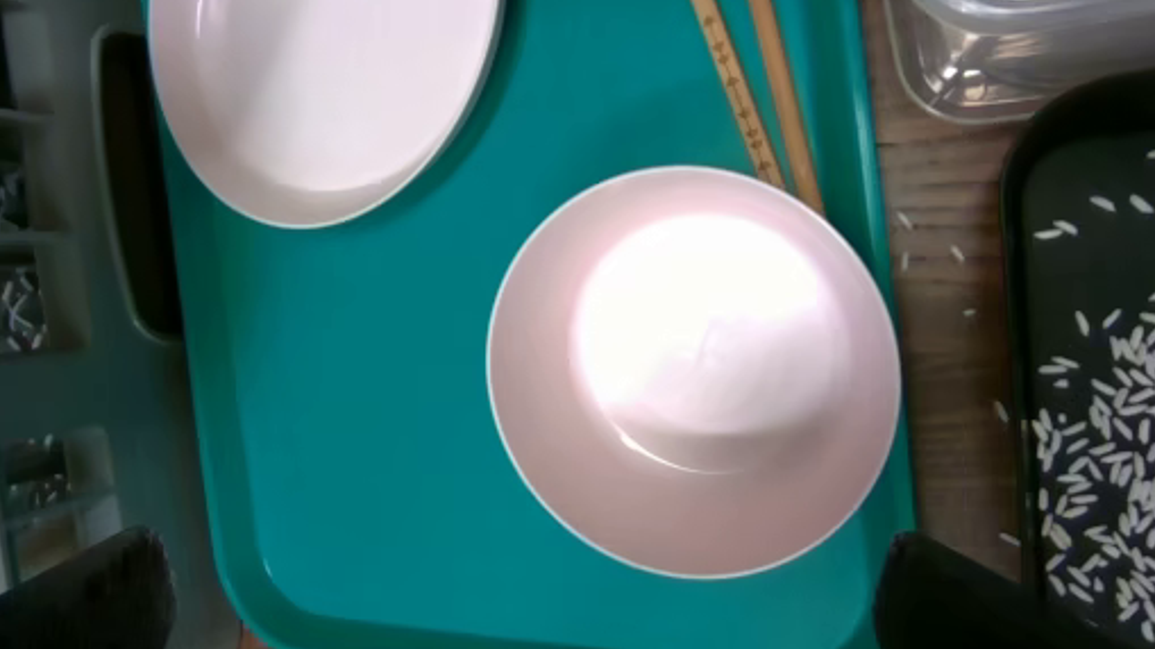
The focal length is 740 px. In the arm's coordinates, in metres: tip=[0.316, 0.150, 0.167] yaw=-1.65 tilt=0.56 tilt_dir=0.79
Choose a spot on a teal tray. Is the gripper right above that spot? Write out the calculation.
Teal tray: pixel (402, 570)
Where the gripper would land: (737, 369)
Offset right in the image ≈ -0.139 m
Offset up in the image ≈ -0.100 m
Image right, in the arm's axes = (cos(yaw), sin(yaw)) = (cos(-1.65), sin(-1.65)) = (-0.079, -0.997)
Image up, in the arm's axes = (-sin(yaw), cos(yaw)) = (0.997, -0.079)
Move = offset right * image right + offset up * image up = -0.139 * (-0.079, -0.997) + (-0.100) * (0.997, -0.079) = (-0.089, 0.146) m
Target = tip + move = (0.316, 0.150) + (-0.089, 0.146) = (0.227, 0.296) m
Distance to move = sqrt((-0.089)^2 + 0.146^2) = 0.171 m
Lined up (within 0.02 m)? 0.171 >= 0.02, so no
